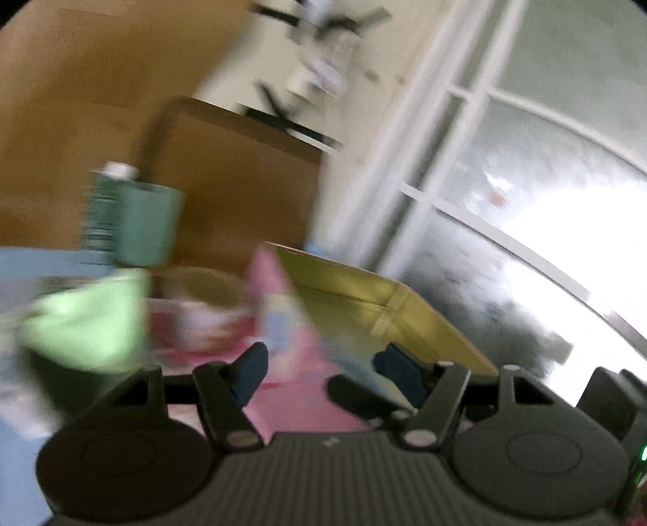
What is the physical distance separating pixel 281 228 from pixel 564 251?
523 millimetres

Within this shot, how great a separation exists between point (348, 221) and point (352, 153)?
15.8 centimetres

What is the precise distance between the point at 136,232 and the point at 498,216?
1.910 feet

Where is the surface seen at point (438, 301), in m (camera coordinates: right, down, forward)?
(0.208, 0.046, 0.557)

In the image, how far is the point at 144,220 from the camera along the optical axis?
1.092 feet

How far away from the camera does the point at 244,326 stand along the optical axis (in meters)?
0.33

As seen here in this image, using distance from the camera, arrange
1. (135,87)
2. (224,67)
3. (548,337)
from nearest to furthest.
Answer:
1. (135,87)
2. (224,67)
3. (548,337)

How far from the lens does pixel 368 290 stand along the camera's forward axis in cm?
54.1

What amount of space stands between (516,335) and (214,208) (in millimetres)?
557

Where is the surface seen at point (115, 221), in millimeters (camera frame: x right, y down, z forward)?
(-278, -72, 310)

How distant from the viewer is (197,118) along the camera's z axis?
1.181ft

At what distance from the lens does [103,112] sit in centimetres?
27.2

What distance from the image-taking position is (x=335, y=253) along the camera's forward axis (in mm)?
717

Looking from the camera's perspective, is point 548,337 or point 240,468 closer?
point 240,468

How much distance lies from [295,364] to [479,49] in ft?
2.51

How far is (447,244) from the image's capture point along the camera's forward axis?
1.800 ft

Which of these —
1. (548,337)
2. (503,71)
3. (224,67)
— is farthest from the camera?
(503,71)

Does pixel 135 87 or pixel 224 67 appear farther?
pixel 224 67

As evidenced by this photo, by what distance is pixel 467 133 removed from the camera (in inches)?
20.16

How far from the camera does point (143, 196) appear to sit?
1.046ft

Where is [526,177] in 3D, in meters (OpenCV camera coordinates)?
(0.356, -0.183, 0.442)

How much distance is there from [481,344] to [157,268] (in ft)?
1.78
